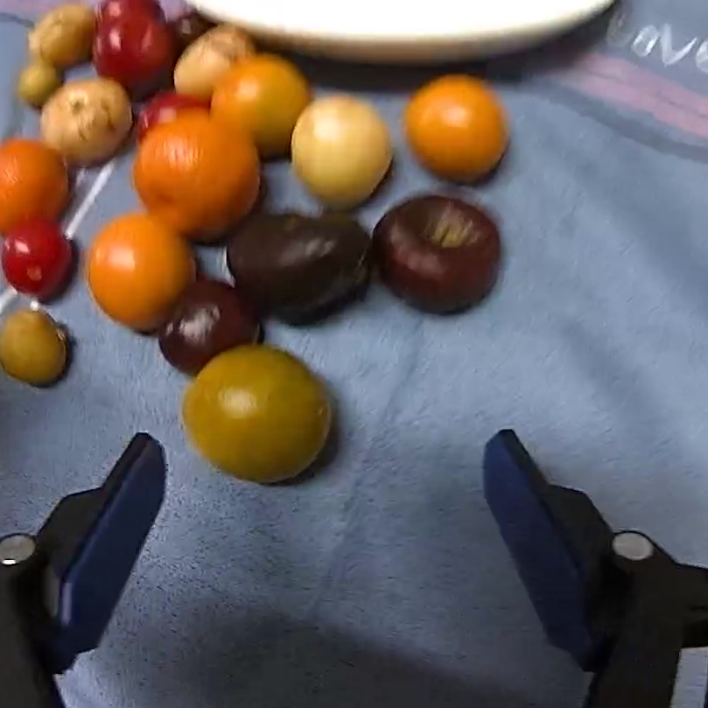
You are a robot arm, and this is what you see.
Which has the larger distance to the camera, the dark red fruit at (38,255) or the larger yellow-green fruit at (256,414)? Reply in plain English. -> Of the pair the dark red fruit at (38,255) and the larger yellow-green fruit at (256,414), the one farther out is the dark red fruit.
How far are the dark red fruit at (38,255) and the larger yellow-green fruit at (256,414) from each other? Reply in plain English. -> The estimated distance from the larger yellow-green fruit at (256,414) to the dark red fruit at (38,255) is 0.116 m.
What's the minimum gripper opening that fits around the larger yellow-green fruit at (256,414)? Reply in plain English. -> The larger yellow-green fruit at (256,414) is approximately 0.038 m in width.
